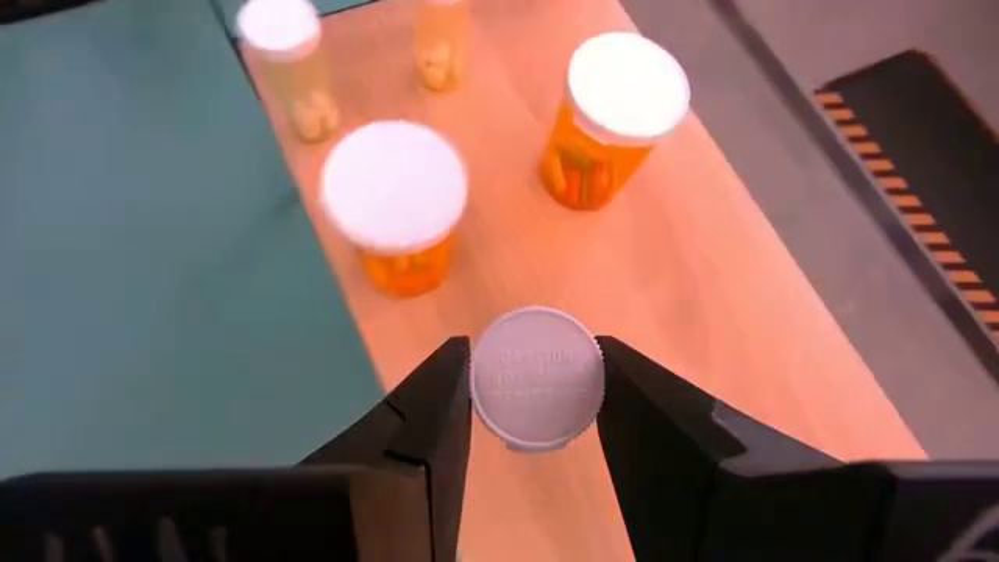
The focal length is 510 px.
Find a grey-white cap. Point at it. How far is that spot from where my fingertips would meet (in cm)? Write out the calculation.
Where the fingertips would meet: at (544, 366), depth ≈ 10.9 cm
Grey-white cap: at (536, 377), depth ≈ 9.8 cm
Forward = object depth − fingertip depth = 9.8 − 10.9 = -1.1 cm
Right of the fingertips ≈ -0.3 cm
Down from the fingertips ≈ 0.0 cm
Total distance = √(forward² + right² + down²) = √((-1.1)² + (-0.3)² + 0.0²) = 1.1 cm
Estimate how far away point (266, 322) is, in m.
0.350
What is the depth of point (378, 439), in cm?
6.4
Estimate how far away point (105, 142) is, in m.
0.374
